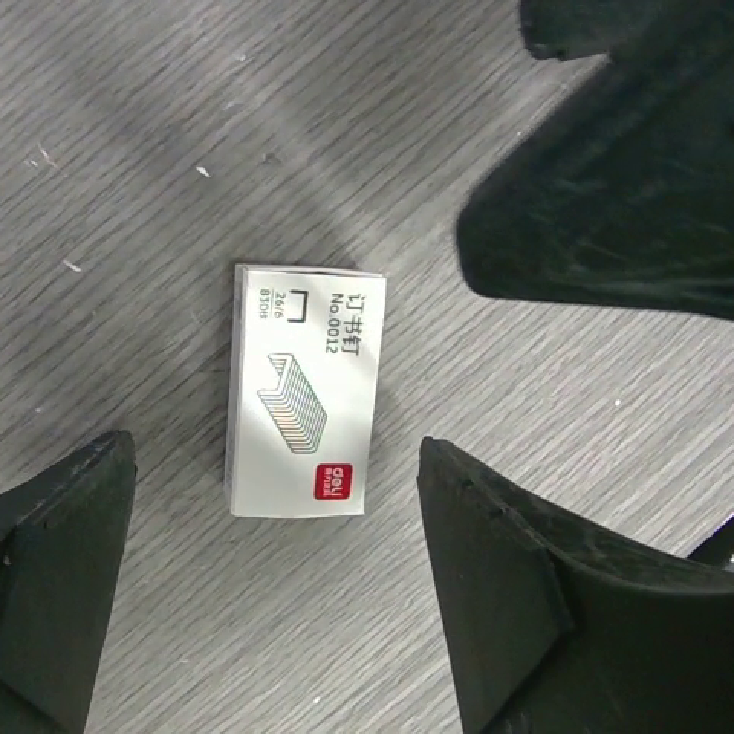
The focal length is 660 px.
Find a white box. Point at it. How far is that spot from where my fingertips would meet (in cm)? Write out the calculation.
Where the fingertips would meet: pixel (271, 449), depth ≈ 14.9 cm
White box: pixel (311, 309), depth ≈ 13.8 cm
Forward = object depth − fingertip depth = 13.8 − 14.9 = -1.1 cm
Right of the fingertips ≈ 0.8 cm
Down from the fingertips ≈ -3.1 cm
Straight-line distance = √(forward² + right² + down²) = √((-1.1)² + 0.8² + (-3.1)²) = 3.4 cm
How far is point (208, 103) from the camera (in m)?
0.140
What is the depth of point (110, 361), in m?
0.148
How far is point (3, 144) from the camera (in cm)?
13.4
